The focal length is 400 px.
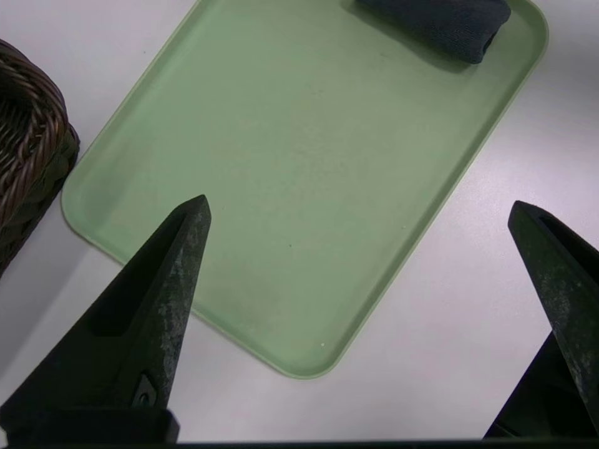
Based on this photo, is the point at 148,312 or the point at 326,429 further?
the point at 326,429

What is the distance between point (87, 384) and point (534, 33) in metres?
0.42

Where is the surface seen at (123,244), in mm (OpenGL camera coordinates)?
(-148, -17, -352)

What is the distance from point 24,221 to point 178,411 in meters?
0.20

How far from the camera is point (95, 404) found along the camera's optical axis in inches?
2.59

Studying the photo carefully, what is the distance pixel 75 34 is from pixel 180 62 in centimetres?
9.8

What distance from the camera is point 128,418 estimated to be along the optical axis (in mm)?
62

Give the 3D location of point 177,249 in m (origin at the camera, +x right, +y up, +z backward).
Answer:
(-0.029, -0.006, -0.100)

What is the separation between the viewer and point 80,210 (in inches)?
13.96

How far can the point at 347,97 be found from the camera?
1.144ft

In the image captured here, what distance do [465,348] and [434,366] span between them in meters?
0.03

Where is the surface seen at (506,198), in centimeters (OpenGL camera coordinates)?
(18.1, 2.3, -33.8)

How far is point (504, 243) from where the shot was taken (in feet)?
1.10

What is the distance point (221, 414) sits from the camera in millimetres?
341

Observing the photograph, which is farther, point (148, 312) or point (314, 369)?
point (314, 369)

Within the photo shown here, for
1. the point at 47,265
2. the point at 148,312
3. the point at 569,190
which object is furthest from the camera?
the point at 47,265

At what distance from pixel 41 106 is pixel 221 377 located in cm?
23.8

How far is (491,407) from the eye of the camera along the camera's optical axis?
0.33 m

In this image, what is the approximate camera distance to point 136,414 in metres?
0.06

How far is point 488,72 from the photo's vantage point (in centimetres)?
34.3

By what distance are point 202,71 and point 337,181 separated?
15.2 centimetres

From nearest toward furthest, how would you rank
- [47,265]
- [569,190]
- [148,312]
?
[148,312], [569,190], [47,265]
